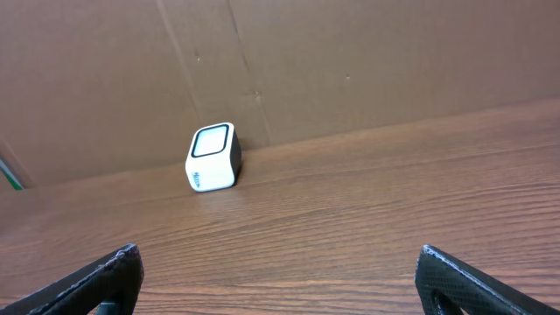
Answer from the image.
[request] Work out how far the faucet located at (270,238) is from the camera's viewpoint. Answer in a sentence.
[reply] I don't see a faucet.
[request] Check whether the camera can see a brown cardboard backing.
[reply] yes
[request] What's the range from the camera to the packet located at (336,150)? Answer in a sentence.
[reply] This photo doesn't show any packet.
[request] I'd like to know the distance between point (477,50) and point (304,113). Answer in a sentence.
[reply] The vector from point (477,50) to point (304,113) has a length of 33.5 cm.
